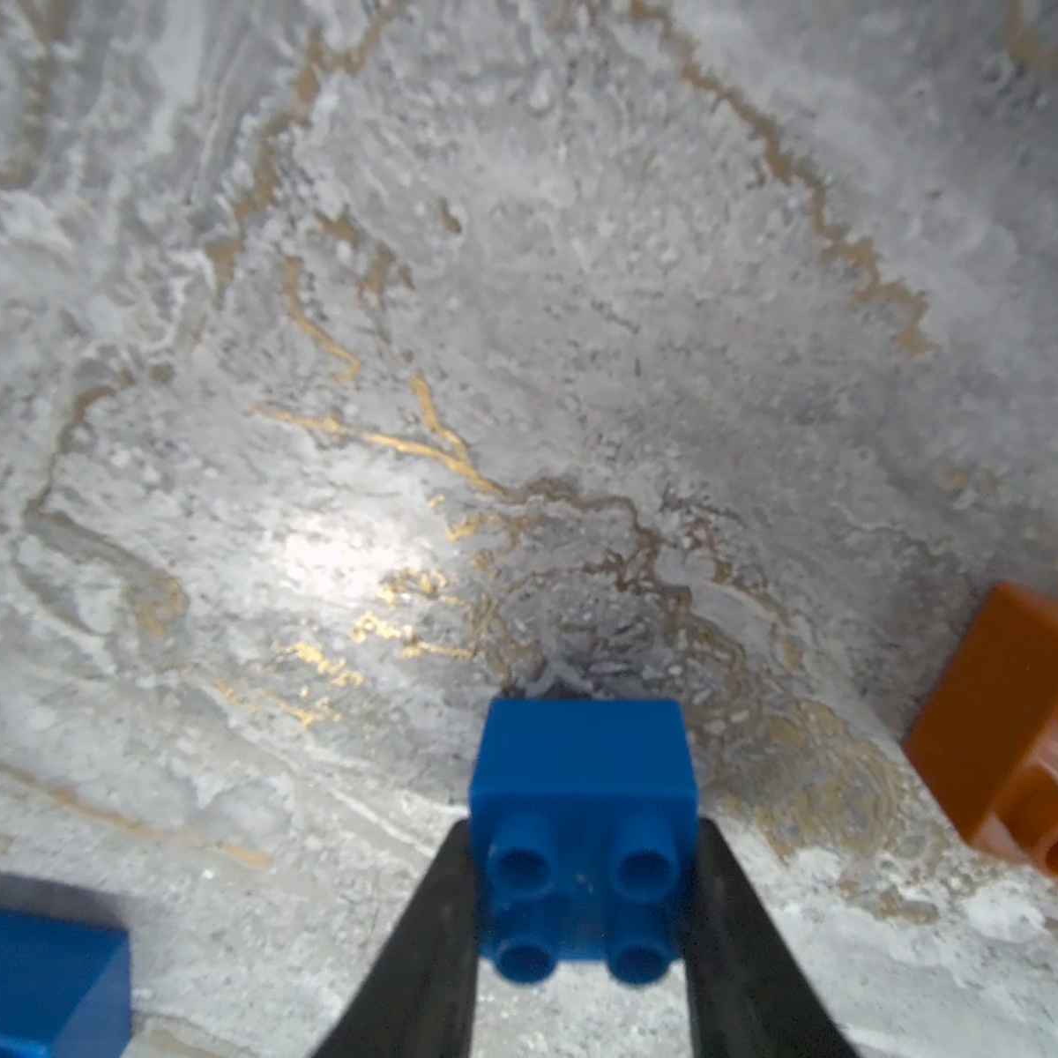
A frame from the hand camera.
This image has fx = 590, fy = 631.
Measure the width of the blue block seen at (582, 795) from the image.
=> 3 centimetres
